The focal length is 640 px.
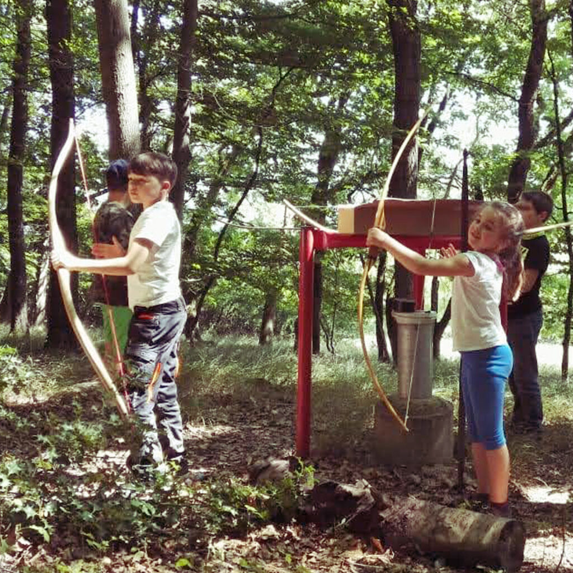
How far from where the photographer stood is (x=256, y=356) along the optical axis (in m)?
8.31

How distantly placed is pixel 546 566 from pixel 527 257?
2434 millimetres

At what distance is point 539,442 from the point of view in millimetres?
4680

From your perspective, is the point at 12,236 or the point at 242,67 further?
the point at 12,236

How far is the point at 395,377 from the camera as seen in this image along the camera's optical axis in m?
7.62

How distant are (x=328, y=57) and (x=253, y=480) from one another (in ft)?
22.1

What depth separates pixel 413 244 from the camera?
14.7 feet

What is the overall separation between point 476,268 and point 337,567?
1.42 m

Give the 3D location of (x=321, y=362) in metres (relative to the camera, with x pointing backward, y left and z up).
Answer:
(-8.73, -0.48, -1.04)

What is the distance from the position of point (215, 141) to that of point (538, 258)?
279 inches

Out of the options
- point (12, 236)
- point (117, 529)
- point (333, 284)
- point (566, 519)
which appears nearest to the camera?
point (117, 529)

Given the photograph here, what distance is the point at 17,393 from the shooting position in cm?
329

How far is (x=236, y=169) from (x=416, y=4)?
6.35m

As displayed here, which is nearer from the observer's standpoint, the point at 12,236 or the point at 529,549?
the point at 529,549

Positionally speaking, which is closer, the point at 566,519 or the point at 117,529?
the point at 117,529

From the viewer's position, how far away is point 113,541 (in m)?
2.60

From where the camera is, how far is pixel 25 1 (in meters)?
8.57

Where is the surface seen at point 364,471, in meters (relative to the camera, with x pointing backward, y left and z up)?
(-3.98, -0.48, -1.15)

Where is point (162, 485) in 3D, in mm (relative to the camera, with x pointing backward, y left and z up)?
(-2814, 547, -878)

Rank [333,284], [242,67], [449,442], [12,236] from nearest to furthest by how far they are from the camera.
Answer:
[449,442] → [242,67] → [12,236] → [333,284]

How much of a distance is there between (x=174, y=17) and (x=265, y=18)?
6.70 feet

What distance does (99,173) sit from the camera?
11695 millimetres

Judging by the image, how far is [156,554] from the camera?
102 inches
